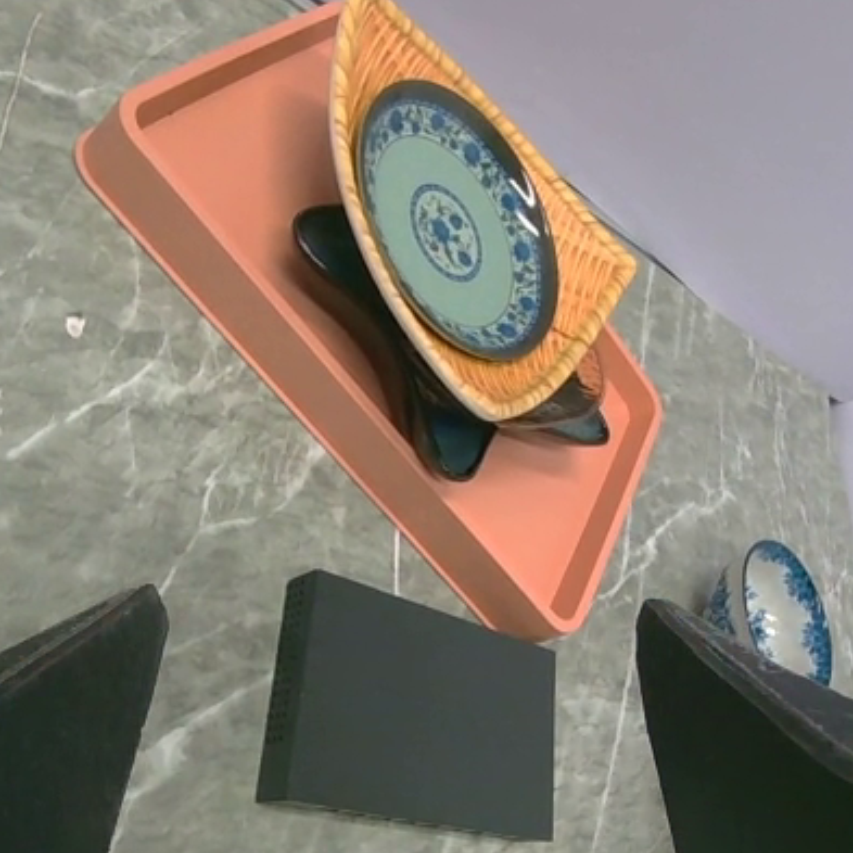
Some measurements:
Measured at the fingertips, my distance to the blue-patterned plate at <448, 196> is 36 cm.
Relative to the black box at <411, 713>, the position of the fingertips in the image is higher.
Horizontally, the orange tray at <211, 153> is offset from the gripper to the left.
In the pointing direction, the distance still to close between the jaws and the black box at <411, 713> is 10 cm.
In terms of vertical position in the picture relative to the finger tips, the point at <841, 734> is further down.
